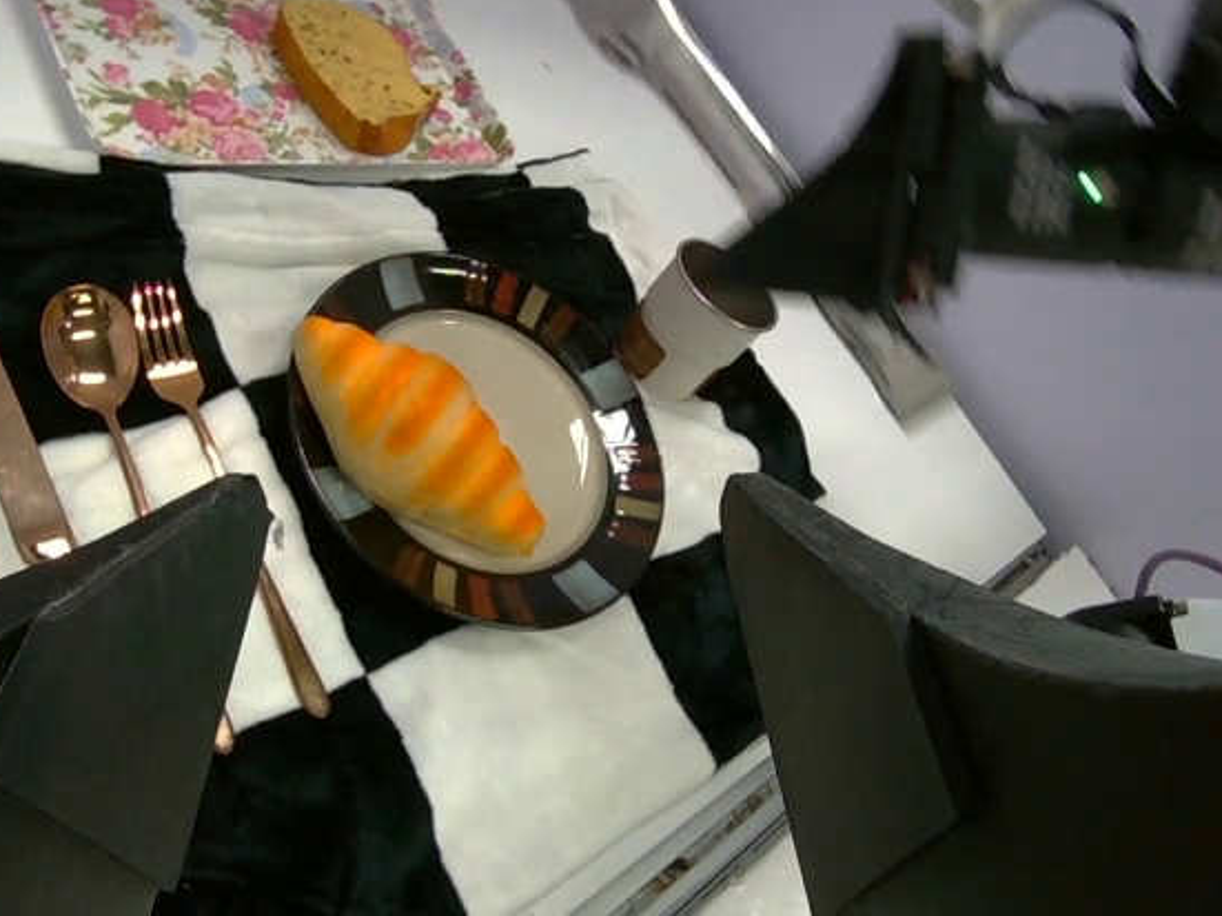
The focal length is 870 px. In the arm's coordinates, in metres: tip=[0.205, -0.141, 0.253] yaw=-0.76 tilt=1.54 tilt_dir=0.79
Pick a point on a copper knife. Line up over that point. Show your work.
Copper knife: pixel (21, 477)
Going straight down, the gripper lands at: (190, 782)
Offset right in the image: about -0.088 m
Offset up in the image: about 0.100 m
Image right, in the arm's axes = (cos(yaw), sin(yaw)) = (cos(-0.76), sin(-0.76)) = (0.725, -0.689)
Image up, in the arm's axes = (-sin(yaw), cos(yaw)) = (0.689, 0.725)
Move = offset right * image right + offset up * image up = -0.088 * (0.725, -0.689) + 0.100 * (0.689, 0.725) = (0.005, 0.133) m
Target = tip + move = (0.205, -0.141) + (0.005, 0.133) = (0.210, -0.008) m
Distance to move = sqrt(0.005^2 + 0.133^2) = 0.133 m
Already lined up (within 0.02 m)? 0.133 >= 0.02, so no
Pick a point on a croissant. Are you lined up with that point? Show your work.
Croissant: pixel (411, 433)
Going straight down, the gripper lands at: (190, 782)
Offset right in the image: about 0.056 m
Offset up in the image: about 0.143 m
Image right, in the arm's axes = (cos(yaw), sin(yaw)) = (cos(-0.76), sin(-0.76)) = (0.725, -0.689)
Image up, in the arm's axes = (-sin(yaw), cos(yaw)) = (0.689, 0.725)
Move = offset right * image right + offset up * image up = 0.056 * (0.725, -0.689) + 0.143 * (0.689, 0.725) = (0.139, 0.065) m
Target = tip + move = (0.205, -0.141) + (0.139, 0.065) = (0.344, -0.076) m
Distance to move = sqrt(0.139^2 + 0.065^2) = 0.153 m
Lined up (within 0.02 m)? 0.153 >= 0.02, so no
